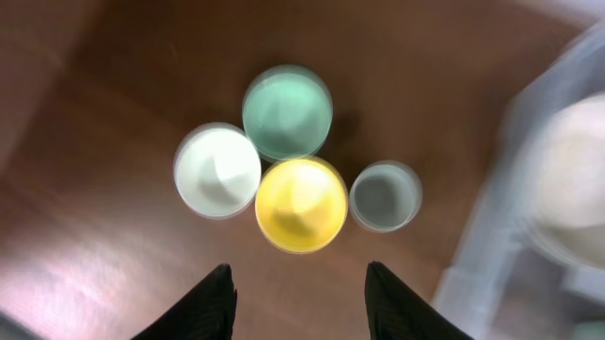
Find the depth of the spot at pixel column 272, row 149. Answer in centimetres. Answer: 44.4 cm
I'd like the distance from the camera to the spot at pixel column 550, row 207. Answer in centimetres. Answer: 39.1 cm
Find the distance between the spot at pixel column 550, row 207 and the spot at pixel column 256, row 285. Answer in centimetres. Answer: 40.7 cm
what depth is the spot at pixel column 256, row 285 at
Answer in centimetres. Answer: 44.0 cm
dist the spot at pixel column 202, row 37 to the spot at pixel column 444, row 246? Answer in centimetres. Answer: 47.8 cm
Does the spot at pixel column 325, row 31 sit beyond the 70 cm mark from the camera? Write 1 for yes and 0 for no. Answer: 0
Give me the depth of the spot at pixel column 444, row 246. Answer in centimetres. Answer: 42.3 cm
